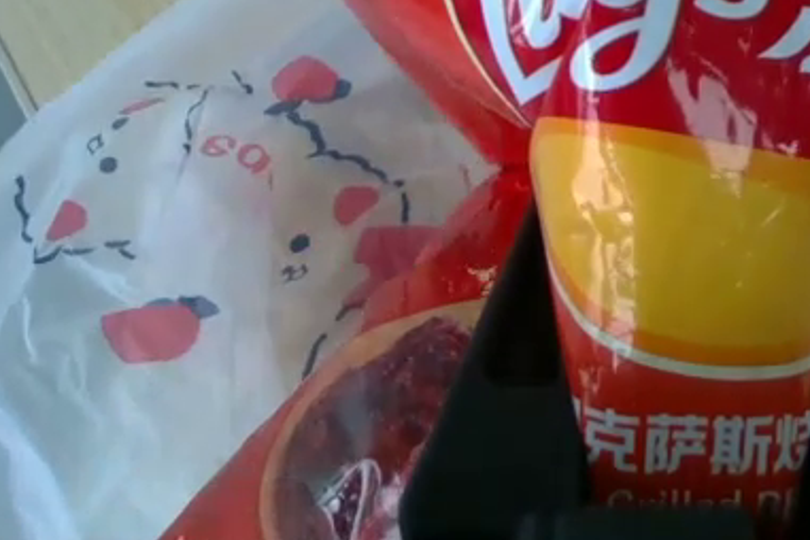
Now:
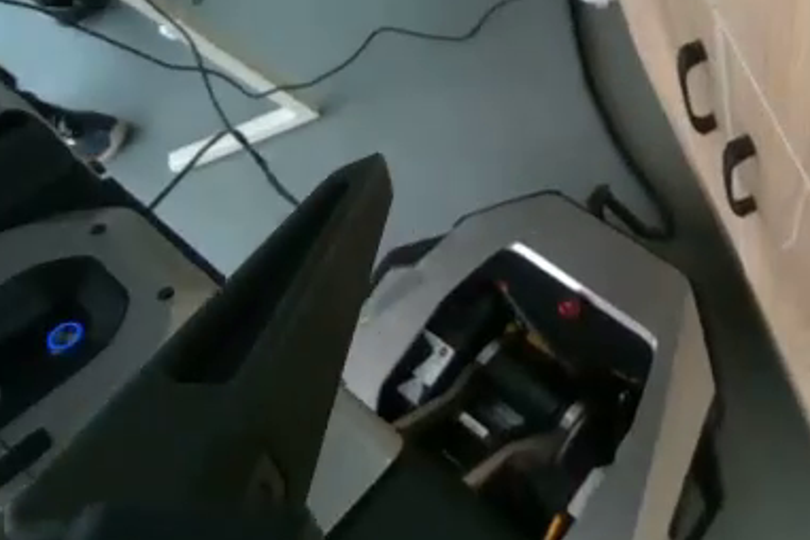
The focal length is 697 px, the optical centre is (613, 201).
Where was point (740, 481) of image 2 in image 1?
out of view
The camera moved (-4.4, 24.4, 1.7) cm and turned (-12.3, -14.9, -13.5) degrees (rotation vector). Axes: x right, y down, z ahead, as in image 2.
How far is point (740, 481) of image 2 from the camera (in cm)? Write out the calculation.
In image 1: out of view, so can't triangulate
Depth: about 96.8 cm
